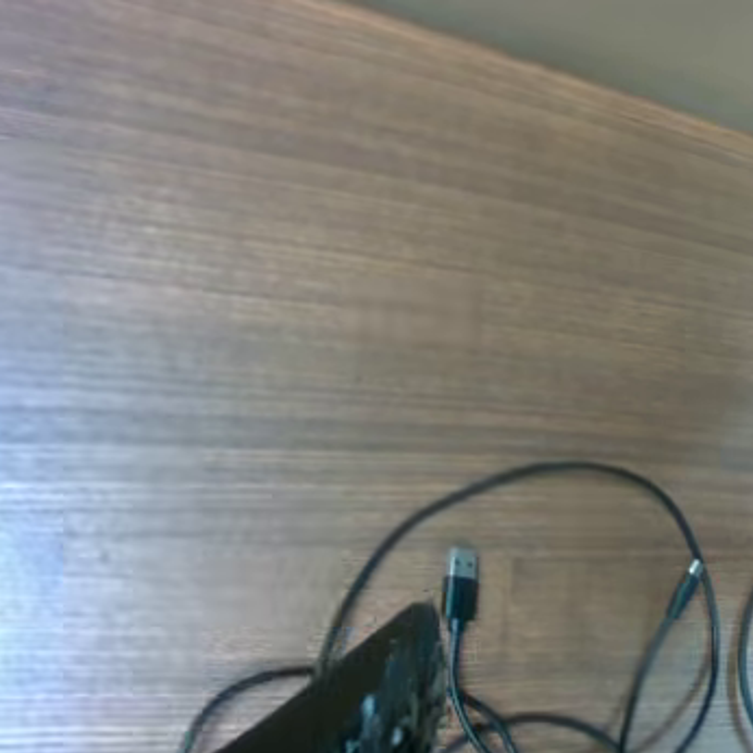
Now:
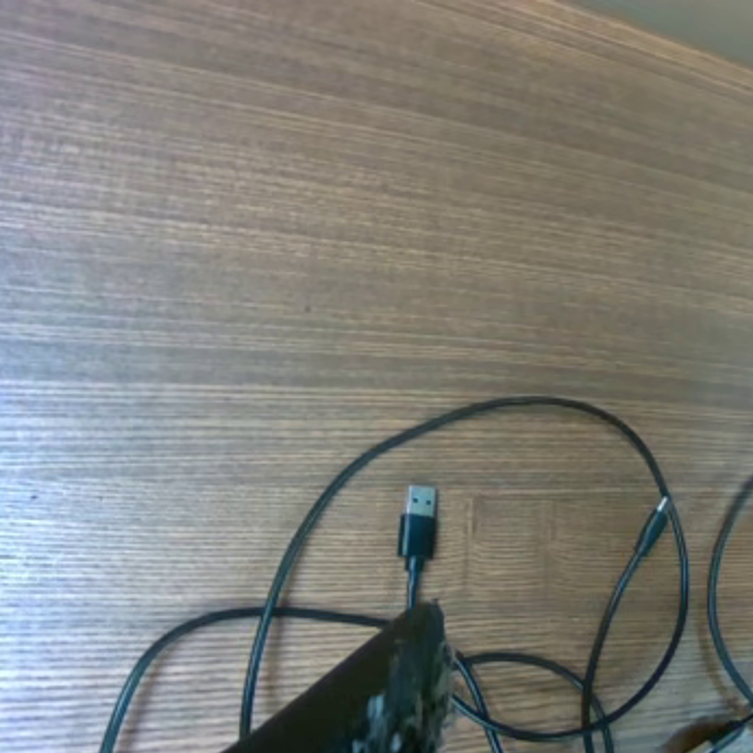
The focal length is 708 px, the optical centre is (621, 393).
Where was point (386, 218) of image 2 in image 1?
[433, 291]
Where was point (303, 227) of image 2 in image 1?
[357, 300]
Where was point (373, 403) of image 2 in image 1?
[418, 468]
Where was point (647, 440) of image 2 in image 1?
[680, 504]
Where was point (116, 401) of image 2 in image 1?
[181, 466]
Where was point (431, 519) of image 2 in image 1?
[473, 581]
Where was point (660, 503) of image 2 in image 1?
[691, 566]
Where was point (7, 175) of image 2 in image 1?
[93, 255]
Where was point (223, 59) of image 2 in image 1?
[287, 146]
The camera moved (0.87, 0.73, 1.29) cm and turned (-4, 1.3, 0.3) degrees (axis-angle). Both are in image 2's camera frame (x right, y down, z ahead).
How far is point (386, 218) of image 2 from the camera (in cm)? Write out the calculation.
Match in image 1: (433, 291)
Lens distortion: small
With the camera's turn undone = (433, 291) rotated by (4, -1.3, -0.3) degrees = (413, 240)
Shift in x = 413 - 386 = 27 px
Pixels from centre = 413 - 621 = -208 px
Depth = (focal length · move right - pixels from centre · move ahead) / shift = (708 · 0.87 - (-208) · 1.29) / 27 = (615.96 - (-268.32)) / 27 = 884.28 / 27 = 32.8 cm
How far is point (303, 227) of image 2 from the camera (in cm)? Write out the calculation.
Match in image 1: (357, 300)
Lens distortion: small
With the camera's turn undone = (357, 300) rotated by (4, -1.3, -0.3) degrees = (335, 250)
Shift in x = 335 - 303 = 32 px
Pixels from centre = 335 - 621 = -286 px
Depth = (focal length · move right - pixels from centre · move ahead) / shift = (708 · 0.87 - (-286) · 1.29) / 32 = (615.96 - (-368.94)) / 32 = 984.9 / 32 = 30.8 cm
